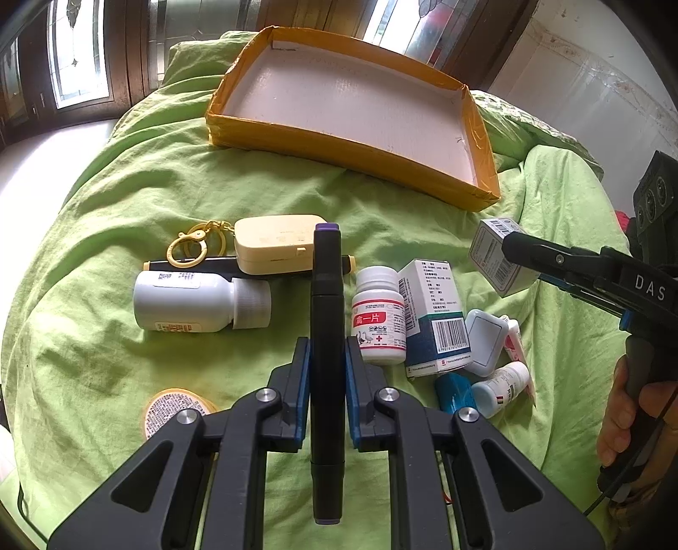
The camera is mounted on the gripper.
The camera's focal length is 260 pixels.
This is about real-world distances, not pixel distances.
The Euclidean distance from point (256, 281) to point (405, 317) measures 3.9 inches.
The Euclidean distance from point (138, 418) to point (134, 329) measures 2.0 inches.
The Euclidean distance from point (291, 455) to point (340, 260) measures 4.2 inches.
Measured from the camera, point (138, 418) is 4.0 inches away.
The depth of point (134, 329) is 4.7 inches.
The picture puts point (340, 260) at a depth of 4.6 inches.
Point (291, 455) has a depth from the camera of 4.6 inches.
From where the picture was taken, point (256, 281) is about 5.8 inches away.
